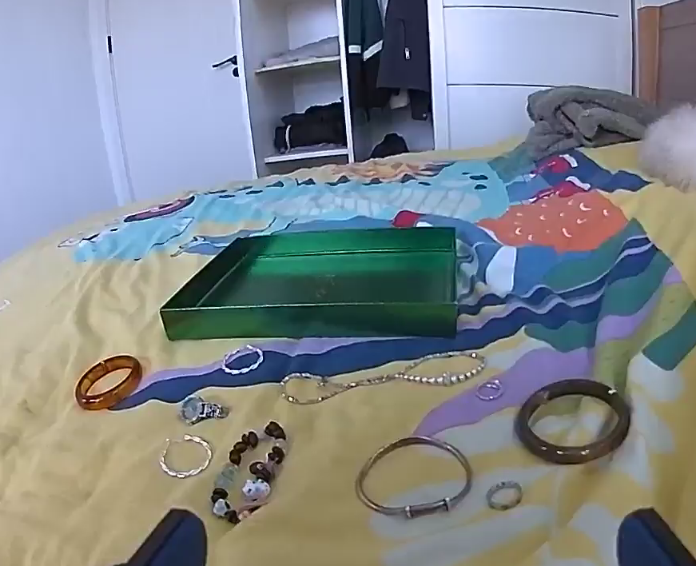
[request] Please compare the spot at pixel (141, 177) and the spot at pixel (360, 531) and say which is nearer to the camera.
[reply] spot at pixel (360, 531)
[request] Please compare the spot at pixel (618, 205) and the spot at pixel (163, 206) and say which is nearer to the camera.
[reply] spot at pixel (618, 205)
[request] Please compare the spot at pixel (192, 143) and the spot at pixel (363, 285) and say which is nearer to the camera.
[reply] spot at pixel (363, 285)
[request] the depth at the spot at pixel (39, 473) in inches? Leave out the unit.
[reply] 12.9
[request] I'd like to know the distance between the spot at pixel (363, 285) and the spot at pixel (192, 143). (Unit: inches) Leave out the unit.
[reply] 89.3
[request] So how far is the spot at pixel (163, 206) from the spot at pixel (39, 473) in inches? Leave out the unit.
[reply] 39.3
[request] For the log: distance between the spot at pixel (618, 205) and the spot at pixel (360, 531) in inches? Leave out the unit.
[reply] 19.0
